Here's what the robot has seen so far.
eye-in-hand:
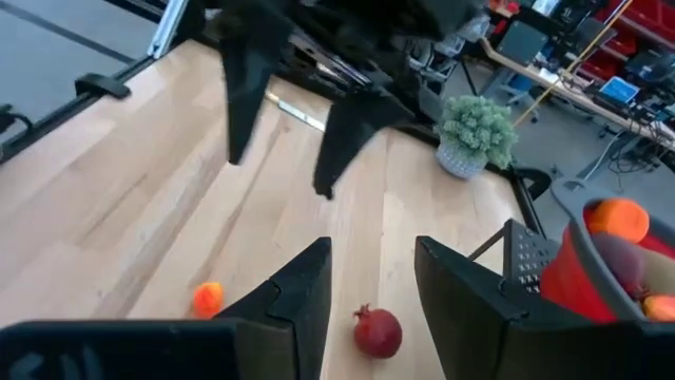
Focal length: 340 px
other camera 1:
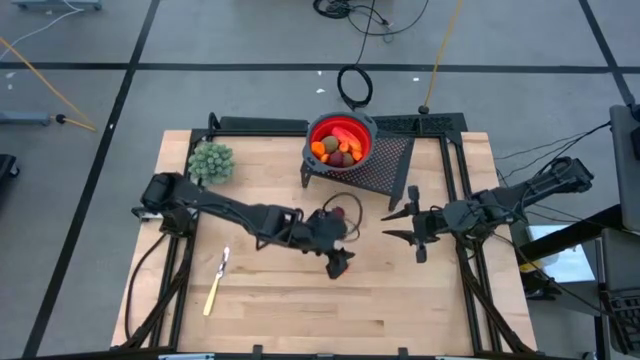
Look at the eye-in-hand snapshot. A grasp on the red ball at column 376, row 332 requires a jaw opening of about 4.8 cm.
